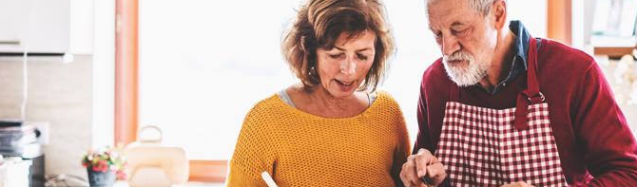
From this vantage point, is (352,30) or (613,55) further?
(613,55)

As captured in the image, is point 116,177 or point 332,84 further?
point 116,177

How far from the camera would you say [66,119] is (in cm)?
260

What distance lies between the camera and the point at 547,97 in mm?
1211

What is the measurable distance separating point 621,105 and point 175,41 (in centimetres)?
195

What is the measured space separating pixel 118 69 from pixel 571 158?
2.10 metres

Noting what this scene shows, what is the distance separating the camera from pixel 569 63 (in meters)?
1.20

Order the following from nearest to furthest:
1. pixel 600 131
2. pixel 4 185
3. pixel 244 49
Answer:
1. pixel 600 131
2. pixel 4 185
3. pixel 244 49

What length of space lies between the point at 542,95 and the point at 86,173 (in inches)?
78.3

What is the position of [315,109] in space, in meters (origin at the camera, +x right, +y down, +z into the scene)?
(-0.01, 0.04, 1.33)

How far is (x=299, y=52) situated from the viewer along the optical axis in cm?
129

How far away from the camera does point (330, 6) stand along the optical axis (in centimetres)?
121

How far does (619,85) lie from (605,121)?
135 cm

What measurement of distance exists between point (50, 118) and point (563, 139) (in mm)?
2150

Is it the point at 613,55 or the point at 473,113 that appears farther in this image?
the point at 613,55

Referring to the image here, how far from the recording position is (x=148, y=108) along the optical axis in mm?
2802

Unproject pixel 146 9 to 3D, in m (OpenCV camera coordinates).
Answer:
(-0.78, -0.39, 2.79)

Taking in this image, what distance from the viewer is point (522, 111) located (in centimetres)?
121

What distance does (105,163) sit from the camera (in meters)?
2.36

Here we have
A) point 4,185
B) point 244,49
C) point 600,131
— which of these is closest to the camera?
point 600,131

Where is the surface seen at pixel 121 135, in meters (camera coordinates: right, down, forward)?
(-0.88, 0.19, 2.75)

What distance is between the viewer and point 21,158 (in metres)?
2.33

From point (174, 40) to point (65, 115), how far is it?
56 cm
